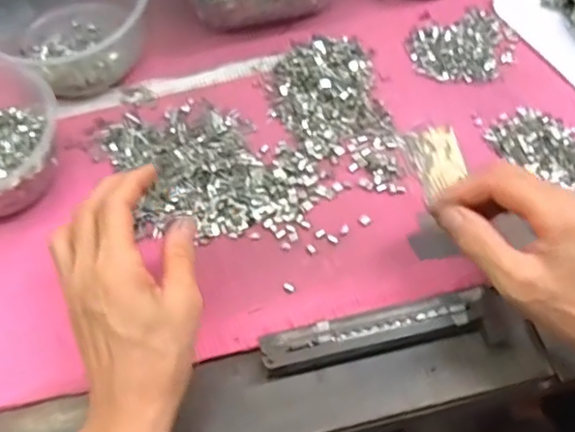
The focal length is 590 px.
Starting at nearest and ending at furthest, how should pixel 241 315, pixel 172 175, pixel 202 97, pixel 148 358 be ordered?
pixel 148 358 < pixel 241 315 < pixel 172 175 < pixel 202 97

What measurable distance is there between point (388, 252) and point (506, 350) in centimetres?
9.8

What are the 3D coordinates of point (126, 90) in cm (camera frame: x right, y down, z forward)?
(-13.1, -10.2, 48.0)

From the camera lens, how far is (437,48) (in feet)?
1.598

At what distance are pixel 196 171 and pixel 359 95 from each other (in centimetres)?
14.5

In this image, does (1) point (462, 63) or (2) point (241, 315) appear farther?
(1) point (462, 63)

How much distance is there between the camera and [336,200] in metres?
0.427

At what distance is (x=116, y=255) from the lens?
319mm

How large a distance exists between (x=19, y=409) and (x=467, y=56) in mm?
421

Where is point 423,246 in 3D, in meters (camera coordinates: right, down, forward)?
(0.095, 0.021, 0.412)

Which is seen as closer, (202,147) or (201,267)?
(201,267)

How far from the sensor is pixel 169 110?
468 mm

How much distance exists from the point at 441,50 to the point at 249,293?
25.8 cm

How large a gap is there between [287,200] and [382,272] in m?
0.085

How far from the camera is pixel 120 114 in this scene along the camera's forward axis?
467 millimetres

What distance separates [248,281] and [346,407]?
104 millimetres

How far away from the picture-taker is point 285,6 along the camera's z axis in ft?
1.573

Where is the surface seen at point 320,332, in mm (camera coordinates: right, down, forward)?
(21, 72, 364)

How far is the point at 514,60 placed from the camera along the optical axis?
48.5 cm

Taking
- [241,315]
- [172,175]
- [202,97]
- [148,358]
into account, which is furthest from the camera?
[202,97]

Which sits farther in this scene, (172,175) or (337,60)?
(337,60)

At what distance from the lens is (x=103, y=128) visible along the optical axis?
46.0 cm

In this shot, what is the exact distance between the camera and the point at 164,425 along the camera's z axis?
309mm
